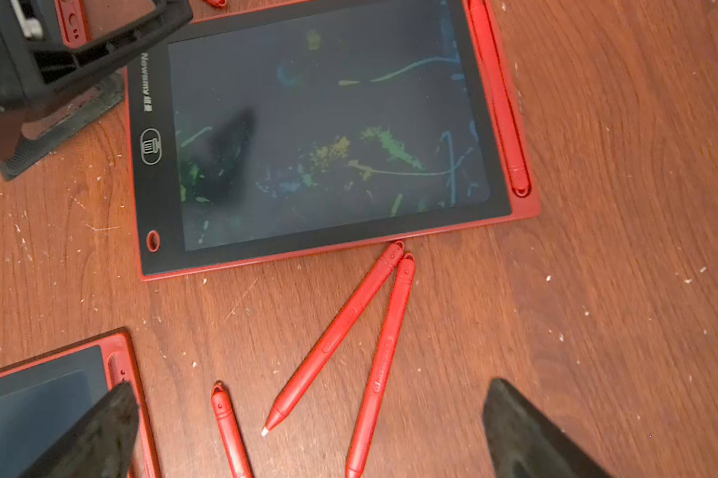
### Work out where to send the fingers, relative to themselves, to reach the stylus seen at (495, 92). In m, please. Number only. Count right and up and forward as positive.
(+0.101, +0.035, +0.159)

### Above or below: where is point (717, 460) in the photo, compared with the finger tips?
below

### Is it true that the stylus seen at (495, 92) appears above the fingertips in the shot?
yes

